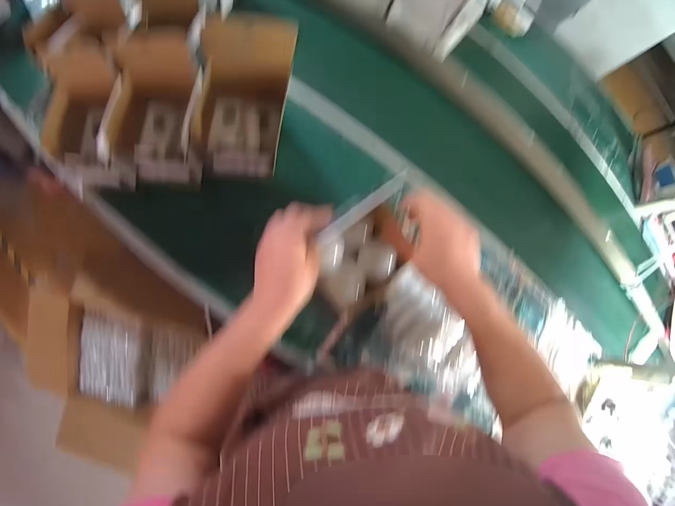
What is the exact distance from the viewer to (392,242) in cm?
49.1

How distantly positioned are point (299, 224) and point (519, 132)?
57.5cm

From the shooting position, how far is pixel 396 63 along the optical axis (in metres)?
0.616

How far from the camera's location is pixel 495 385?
1.112ft

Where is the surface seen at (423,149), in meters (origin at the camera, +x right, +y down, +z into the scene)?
(0.185, -0.222, 0.672)

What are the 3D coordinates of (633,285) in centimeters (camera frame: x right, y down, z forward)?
(92.3, 11.6, 72.0)

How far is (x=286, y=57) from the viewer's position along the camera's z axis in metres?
0.356

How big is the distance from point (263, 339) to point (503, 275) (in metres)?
0.531

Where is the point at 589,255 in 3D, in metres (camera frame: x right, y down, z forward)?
(0.705, 0.018, 0.732)

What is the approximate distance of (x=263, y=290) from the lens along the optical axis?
35.6 centimetres

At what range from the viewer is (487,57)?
72.6 centimetres

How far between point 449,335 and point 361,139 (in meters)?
0.401

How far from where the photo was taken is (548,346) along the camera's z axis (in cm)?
67.3

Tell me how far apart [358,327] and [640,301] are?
950 millimetres

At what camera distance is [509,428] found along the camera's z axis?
32.1 centimetres

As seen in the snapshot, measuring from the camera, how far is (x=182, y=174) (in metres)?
0.474

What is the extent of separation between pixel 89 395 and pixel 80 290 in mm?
346

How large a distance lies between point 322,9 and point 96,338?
3.685 ft
